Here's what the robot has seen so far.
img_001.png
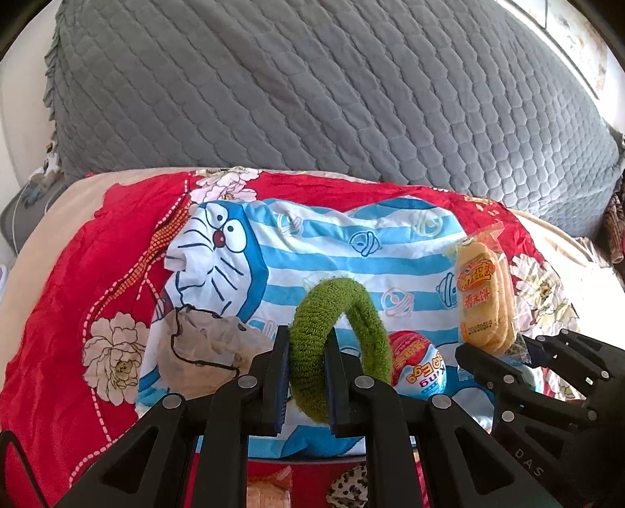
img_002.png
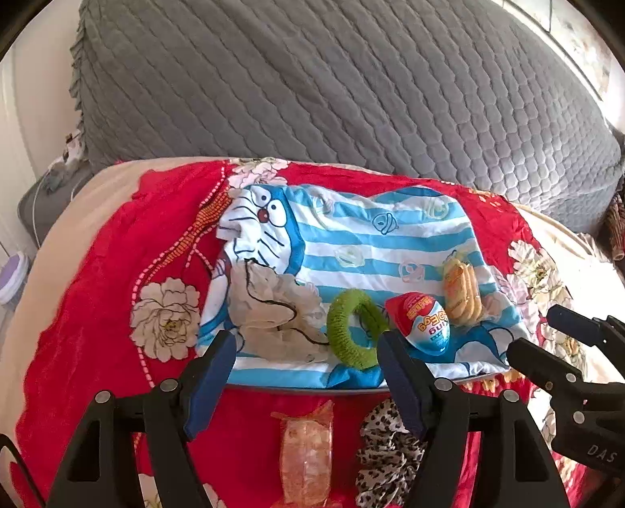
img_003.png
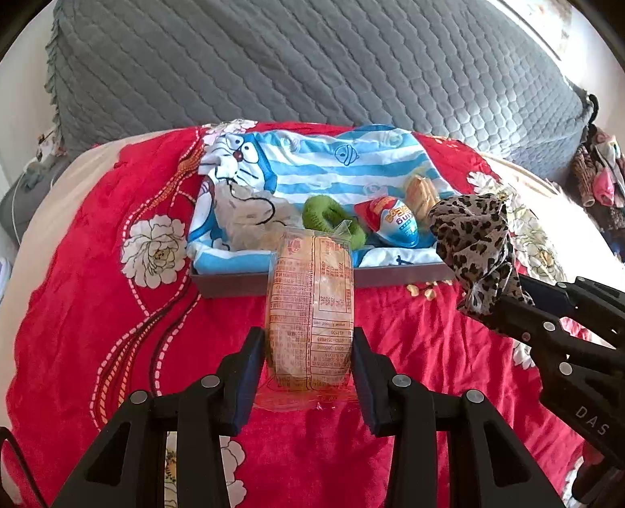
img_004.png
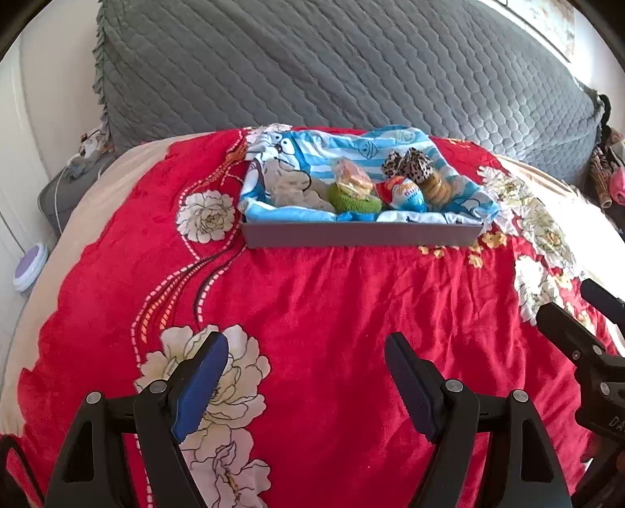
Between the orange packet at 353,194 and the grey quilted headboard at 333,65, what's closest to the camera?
The orange packet
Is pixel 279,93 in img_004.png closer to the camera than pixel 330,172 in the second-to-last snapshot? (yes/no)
No
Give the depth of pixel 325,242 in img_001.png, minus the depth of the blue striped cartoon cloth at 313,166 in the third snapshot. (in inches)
-3.1 in
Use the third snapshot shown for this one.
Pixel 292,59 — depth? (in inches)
16.5 in
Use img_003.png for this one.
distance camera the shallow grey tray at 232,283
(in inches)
8.0 in
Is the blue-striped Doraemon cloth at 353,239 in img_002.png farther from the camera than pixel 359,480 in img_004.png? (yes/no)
Yes
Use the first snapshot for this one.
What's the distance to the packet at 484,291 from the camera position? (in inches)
5.3 in
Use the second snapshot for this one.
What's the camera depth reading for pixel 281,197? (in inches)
12.1 in
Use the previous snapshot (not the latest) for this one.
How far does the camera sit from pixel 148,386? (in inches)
6.0 in
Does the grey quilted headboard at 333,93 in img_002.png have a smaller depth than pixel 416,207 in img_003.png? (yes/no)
No
